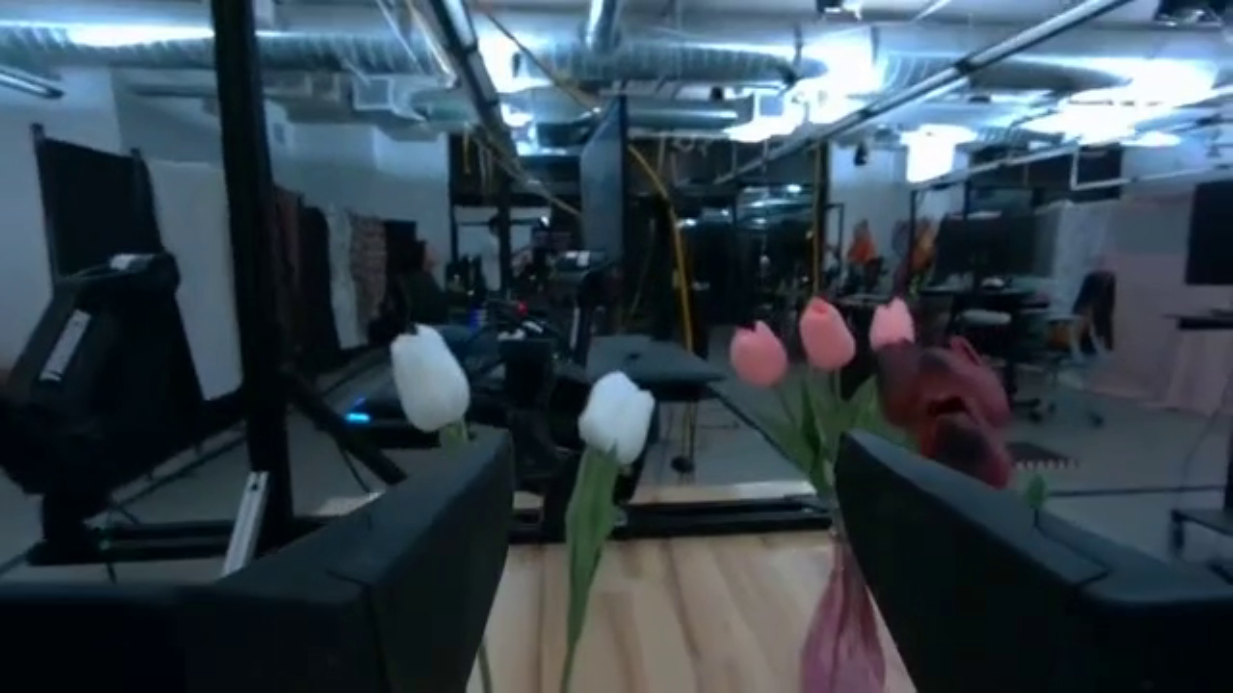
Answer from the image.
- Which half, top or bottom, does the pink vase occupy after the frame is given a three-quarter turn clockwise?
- top
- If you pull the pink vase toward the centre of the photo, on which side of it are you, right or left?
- left
